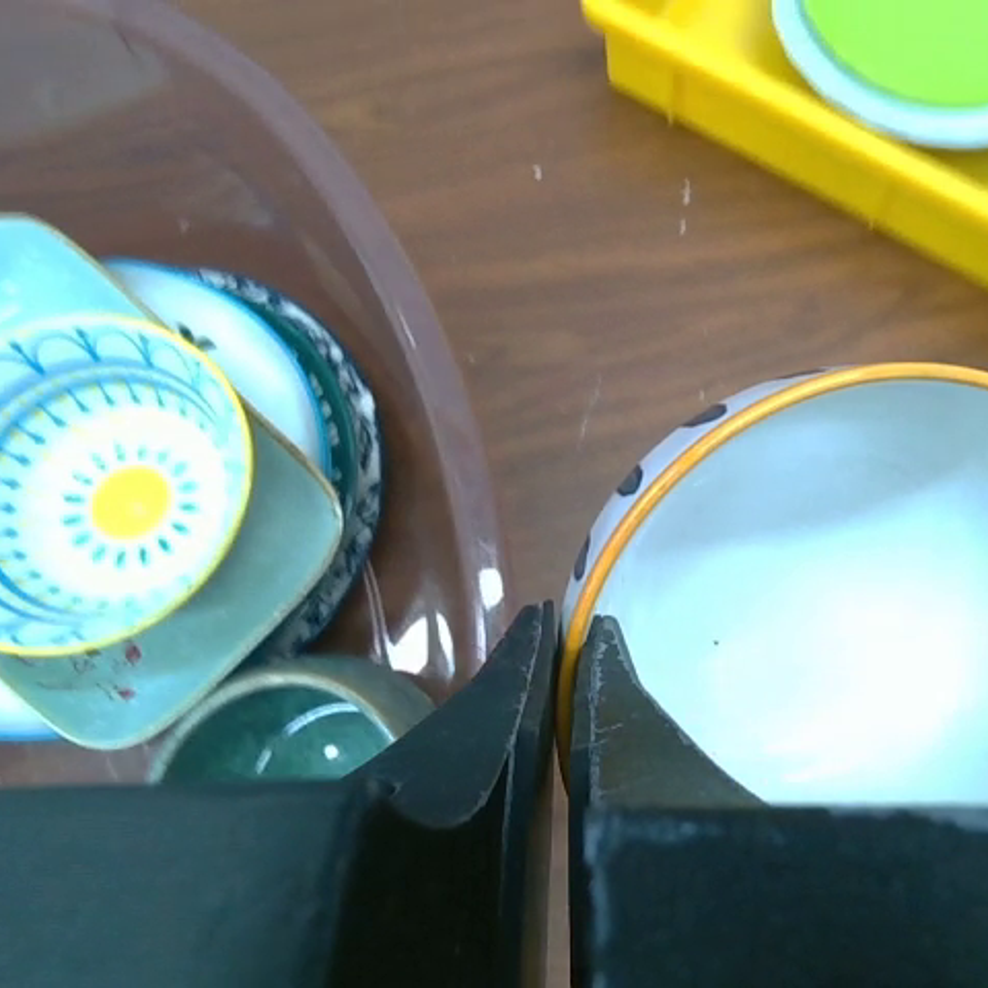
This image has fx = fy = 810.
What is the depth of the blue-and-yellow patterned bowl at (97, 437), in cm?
29.2
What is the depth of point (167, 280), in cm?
35.6
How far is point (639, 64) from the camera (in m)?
0.42
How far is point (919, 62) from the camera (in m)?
0.42
